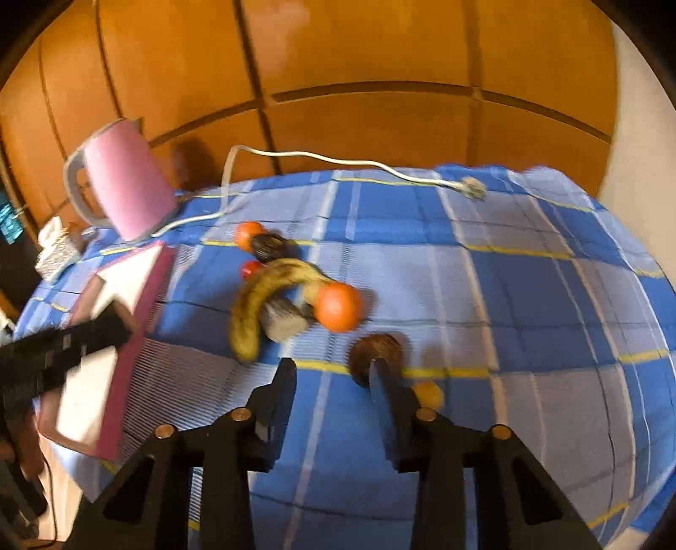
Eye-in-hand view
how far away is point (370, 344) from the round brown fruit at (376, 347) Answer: 0.5 cm
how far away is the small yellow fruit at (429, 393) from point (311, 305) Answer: 13.4 cm
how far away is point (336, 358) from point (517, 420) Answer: 15.3 cm
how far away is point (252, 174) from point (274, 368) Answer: 44.4 cm
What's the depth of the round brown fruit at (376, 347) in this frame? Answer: 18.0 cm
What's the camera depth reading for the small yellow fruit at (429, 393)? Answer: 15.3 cm
